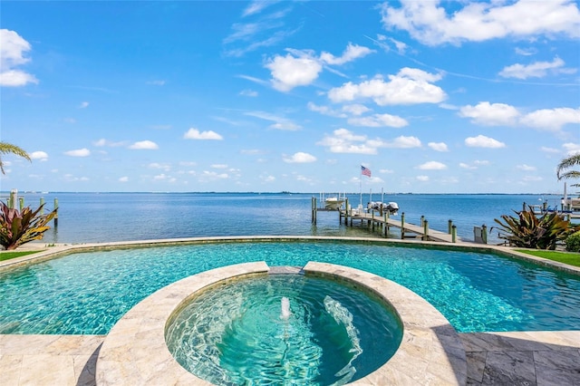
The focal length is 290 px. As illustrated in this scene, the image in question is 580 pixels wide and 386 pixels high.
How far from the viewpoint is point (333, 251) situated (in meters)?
12.0

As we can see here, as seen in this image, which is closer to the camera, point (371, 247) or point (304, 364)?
point (304, 364)

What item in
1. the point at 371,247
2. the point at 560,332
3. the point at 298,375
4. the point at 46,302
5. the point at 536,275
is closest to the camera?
the point at 298,375

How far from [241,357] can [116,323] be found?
2.58 m

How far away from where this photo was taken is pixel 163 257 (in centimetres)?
1098

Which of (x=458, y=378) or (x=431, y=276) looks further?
(x=431, y=276)

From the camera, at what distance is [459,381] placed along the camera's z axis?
131 inches

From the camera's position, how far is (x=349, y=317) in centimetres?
579

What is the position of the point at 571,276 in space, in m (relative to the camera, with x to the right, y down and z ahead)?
(8.14, 2.43, 8.27)

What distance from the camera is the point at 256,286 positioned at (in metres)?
7.58

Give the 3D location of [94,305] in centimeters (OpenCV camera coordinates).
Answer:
(-454, 262, 663)

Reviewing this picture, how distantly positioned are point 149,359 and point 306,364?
221 cm

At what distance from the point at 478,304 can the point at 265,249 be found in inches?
307

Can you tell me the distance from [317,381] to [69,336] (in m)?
4.30

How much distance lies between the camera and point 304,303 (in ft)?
21.8

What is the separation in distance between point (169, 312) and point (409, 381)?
412 cm

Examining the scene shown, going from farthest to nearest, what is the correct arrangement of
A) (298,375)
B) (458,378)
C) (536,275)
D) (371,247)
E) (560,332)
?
(371,247) > (536,275) > (560,332) > (298,375) > (458,378)

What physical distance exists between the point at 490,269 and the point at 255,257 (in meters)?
8.21

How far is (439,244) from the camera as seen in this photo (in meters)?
12.7

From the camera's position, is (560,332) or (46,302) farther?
(46,302)

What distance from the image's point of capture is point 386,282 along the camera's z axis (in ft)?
22.6

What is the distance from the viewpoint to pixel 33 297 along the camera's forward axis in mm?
7102

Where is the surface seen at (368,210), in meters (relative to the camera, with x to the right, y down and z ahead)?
(10.20, 2.30, 37.16)
